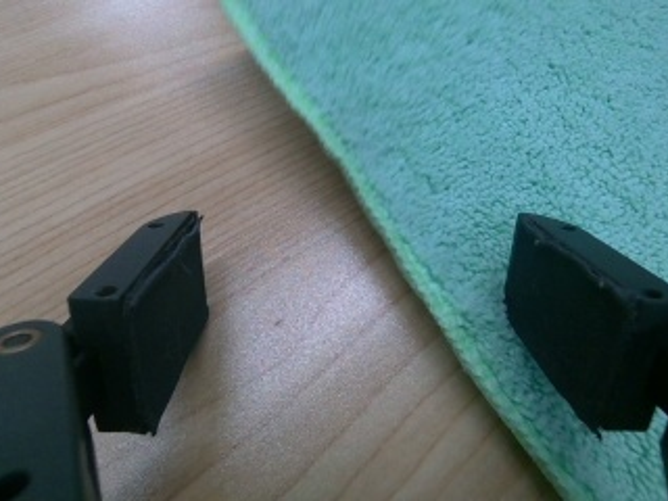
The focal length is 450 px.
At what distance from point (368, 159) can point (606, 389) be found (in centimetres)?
6.9

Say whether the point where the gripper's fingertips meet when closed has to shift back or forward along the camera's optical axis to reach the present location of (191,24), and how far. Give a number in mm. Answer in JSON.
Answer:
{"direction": "forward", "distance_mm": 34}

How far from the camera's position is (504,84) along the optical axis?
128mm

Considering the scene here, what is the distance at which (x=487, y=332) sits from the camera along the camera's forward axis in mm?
93

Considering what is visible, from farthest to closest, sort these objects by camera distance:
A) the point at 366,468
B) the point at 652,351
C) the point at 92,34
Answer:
the point at 92,34
the point at 366,468
the point at 652,351

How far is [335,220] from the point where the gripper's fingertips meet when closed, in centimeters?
1.3

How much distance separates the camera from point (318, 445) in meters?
0.09

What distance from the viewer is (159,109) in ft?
0.42

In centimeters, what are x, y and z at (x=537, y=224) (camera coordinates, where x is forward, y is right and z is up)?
(8.7, 3.9, 0.5)

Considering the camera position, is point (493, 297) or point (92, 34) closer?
point (493, 297)

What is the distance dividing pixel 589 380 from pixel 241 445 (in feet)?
0.21

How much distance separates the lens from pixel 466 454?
92 mm

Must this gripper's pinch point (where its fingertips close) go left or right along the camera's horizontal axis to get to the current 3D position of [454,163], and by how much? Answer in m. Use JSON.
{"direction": "right", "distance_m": 0.021}

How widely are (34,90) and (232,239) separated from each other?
0.260 feet

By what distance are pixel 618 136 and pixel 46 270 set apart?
0.490 feet

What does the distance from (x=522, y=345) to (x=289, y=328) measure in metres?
0.05

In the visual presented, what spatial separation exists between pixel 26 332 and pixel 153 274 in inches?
0.75

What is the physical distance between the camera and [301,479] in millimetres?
89

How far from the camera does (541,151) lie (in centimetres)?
11.7

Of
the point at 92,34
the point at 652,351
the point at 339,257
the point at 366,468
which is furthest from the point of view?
the point at 92,34

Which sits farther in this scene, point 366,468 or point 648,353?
point 366,468

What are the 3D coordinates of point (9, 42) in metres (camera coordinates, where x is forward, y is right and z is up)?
(0.139, -0.102, 0.065)

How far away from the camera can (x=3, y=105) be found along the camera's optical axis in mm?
128

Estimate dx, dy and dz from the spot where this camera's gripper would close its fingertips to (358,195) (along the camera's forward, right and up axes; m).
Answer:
(-0.003, -0.003, 0.015)

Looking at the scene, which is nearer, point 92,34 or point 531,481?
point 531,481

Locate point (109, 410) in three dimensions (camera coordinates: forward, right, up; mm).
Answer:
(68, -34, -24)

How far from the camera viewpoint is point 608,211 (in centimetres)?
10.9
